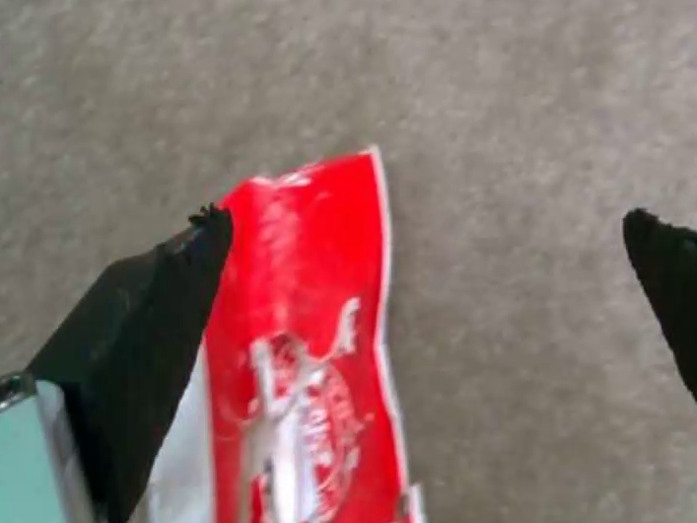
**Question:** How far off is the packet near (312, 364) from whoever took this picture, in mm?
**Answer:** Approximately 172mm

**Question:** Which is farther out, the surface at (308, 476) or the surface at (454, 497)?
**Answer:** The surface at (454, 497)

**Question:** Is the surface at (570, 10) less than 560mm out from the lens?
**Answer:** Yes

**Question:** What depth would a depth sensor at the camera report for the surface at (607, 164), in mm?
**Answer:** Approximately 246mm

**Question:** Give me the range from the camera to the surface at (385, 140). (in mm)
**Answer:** Approximately 233mm

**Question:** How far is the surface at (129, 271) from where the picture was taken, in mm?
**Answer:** Approximately 94mm

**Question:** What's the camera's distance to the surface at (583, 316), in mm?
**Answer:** Approximately 232mm

